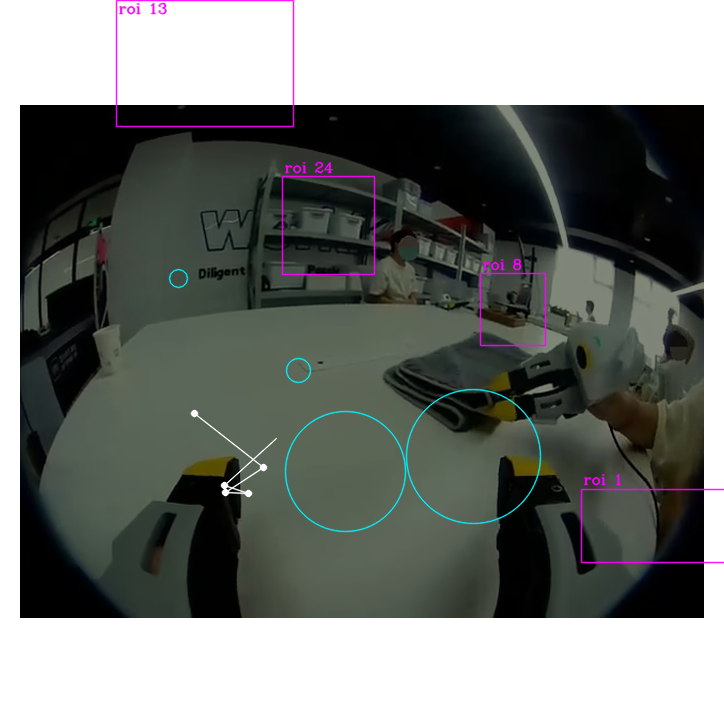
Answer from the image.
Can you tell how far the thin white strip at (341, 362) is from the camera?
roughly 1.3 ft
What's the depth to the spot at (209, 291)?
roughly 6.2 ft
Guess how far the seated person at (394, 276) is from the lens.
roughly 5.7 ft
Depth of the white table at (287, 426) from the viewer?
roughly 0.7 ft
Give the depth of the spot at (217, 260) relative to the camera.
roughly 6.0 ft
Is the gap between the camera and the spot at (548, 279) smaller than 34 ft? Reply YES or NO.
YES
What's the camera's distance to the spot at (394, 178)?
roughly 8.8 ft
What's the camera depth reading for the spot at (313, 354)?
roughly 1.3 ft
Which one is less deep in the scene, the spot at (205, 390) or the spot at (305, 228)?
the spot at (205, 390)
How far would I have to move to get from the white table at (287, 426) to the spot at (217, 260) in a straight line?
roughly 8.0 ft
